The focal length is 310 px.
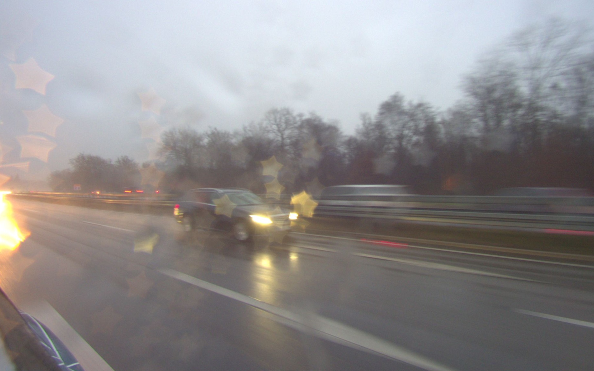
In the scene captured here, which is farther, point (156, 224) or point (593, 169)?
point (593, 169)

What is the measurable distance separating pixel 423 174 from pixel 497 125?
1673cm

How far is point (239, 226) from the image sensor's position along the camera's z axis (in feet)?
33.0

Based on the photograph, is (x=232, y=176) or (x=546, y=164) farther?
(x=232, y=176)

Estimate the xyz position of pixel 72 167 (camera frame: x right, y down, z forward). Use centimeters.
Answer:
(-228, -17, 321)

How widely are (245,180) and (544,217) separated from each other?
174 ft

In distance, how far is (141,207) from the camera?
870 inches

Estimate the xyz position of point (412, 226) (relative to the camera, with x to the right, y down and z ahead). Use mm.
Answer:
(3852, 1317, 9922)

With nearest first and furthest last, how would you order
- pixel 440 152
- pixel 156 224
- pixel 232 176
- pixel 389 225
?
pixel 389 225 → pixel 156 224 → pixel 440 152 → pixel 232 176

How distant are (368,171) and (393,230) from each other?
26.2 m

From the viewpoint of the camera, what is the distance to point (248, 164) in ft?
172

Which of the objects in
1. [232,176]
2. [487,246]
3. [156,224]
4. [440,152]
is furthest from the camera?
[232,176]

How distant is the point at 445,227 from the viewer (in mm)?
9577

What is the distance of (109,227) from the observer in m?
12.8

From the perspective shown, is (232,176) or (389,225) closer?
(389,225)

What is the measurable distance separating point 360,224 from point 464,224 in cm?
307

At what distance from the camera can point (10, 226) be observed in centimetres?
1369

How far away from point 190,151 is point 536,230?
6616cm

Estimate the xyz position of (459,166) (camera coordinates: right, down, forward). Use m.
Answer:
(16.53, -1.74, 30.60)

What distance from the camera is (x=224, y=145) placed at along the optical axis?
58.5 metres

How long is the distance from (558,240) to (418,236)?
3.09 m

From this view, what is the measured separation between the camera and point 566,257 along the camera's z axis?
639cm

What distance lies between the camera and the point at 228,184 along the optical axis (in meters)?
56.8
